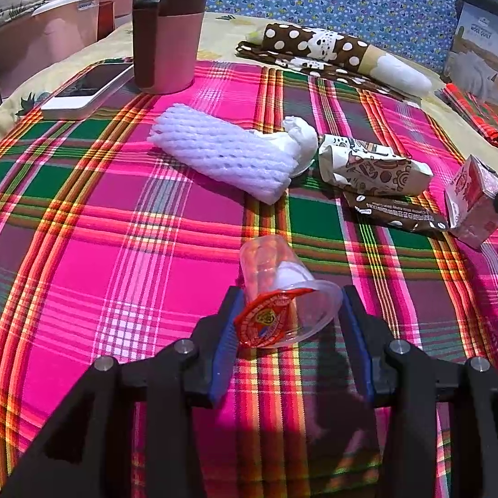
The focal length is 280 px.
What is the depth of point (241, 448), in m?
0.088
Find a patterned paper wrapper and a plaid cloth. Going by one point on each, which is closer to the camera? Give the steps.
Patterned paper wrapper: at (371, 170), depth ≈ 19.6 cm
Plaid cloth: at (68, 227), depth ≈ 13.6 cm
Depths: 13.6 < 19.6
Closer to the camera: plaid cloth
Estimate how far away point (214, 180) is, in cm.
19.1
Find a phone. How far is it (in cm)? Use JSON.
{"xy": [91, 88], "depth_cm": 22.9}
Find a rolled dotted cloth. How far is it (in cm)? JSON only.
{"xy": [335, 45], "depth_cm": 58.9}
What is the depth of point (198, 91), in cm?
28.8
